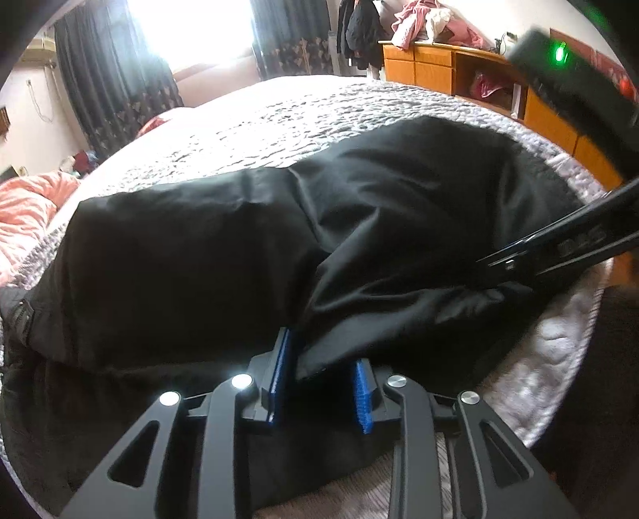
Between pixel 473,166 and pixel 343,422, the more distant from the lens is pixel 473,166.
From where the picture was taken, pixel 170,256 is about 11.2 centimetres away.
In the comparison between pixel 310,283 and pixel 403,323, the closer to the camera is pixel 403,323.
As far as I can tell, pixel 224,278 is 11.7 centimetres from the camera.
Measured from the camera, pixel 298,298 is 12.2 centimetres away.
